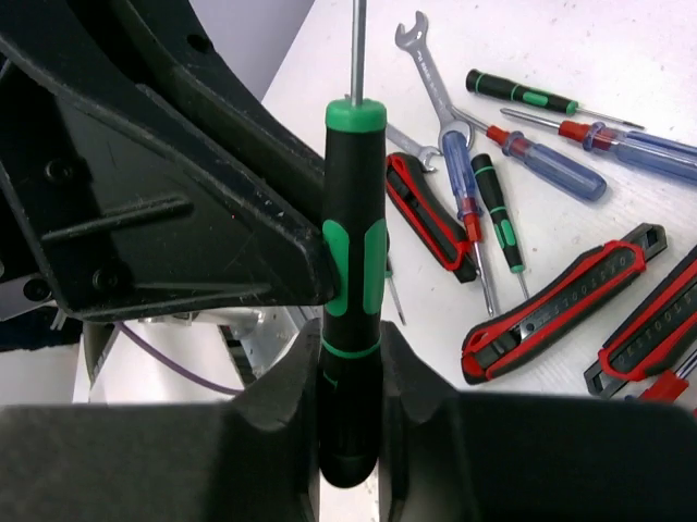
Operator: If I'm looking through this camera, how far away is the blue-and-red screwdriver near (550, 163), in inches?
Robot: About 12.0 inches.
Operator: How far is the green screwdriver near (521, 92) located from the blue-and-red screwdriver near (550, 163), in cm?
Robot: About 6.7 centimeters.
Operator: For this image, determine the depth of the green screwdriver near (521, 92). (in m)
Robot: About 0.330 meters.
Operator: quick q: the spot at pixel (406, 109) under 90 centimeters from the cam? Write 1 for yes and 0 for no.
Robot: 1
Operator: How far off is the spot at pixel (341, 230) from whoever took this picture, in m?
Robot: About 0.084 meters.
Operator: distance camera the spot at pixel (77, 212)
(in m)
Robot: About 0.107 meters.
